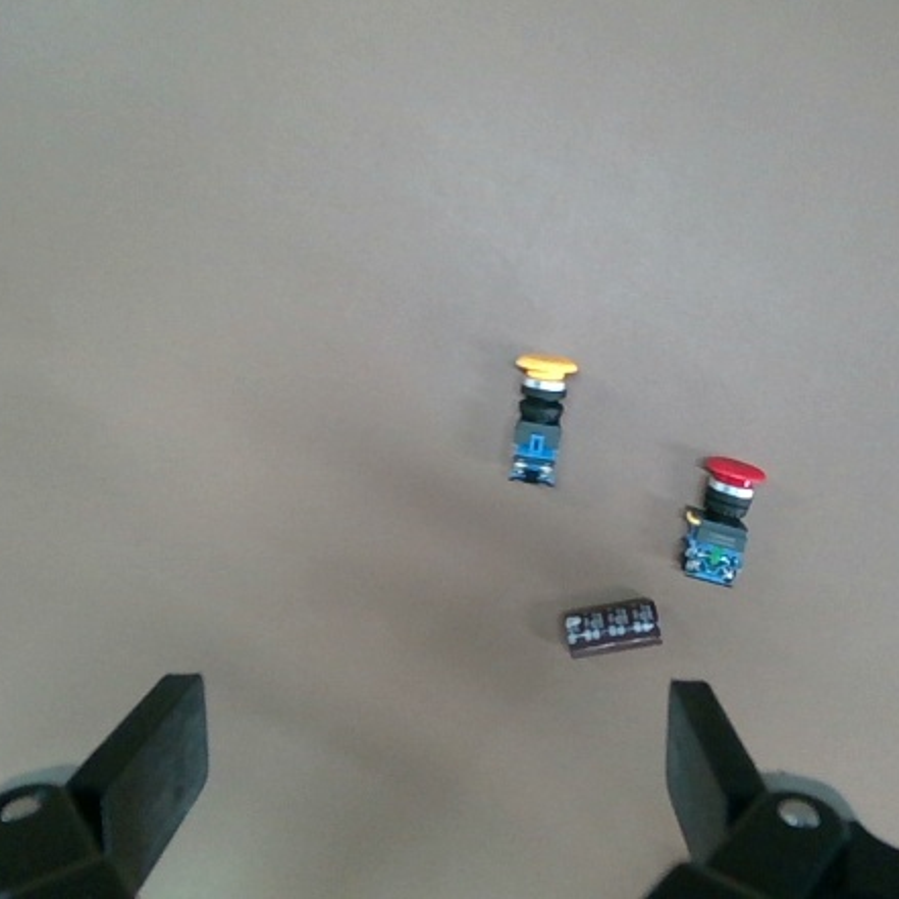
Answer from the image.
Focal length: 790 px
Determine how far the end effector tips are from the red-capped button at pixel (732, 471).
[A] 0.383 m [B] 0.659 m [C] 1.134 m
[A]
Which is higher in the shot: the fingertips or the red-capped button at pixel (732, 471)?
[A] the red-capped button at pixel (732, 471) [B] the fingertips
[A]
